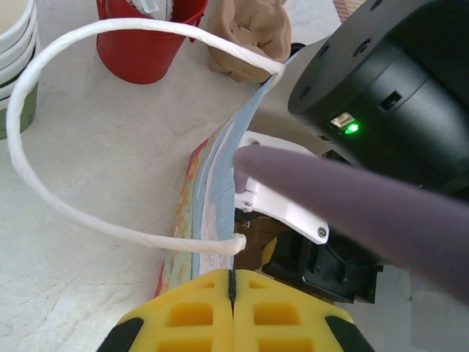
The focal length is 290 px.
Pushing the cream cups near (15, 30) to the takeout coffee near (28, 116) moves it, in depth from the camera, farther
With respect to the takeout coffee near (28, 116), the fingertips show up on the right side of the frame.
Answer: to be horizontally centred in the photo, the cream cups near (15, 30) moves right.
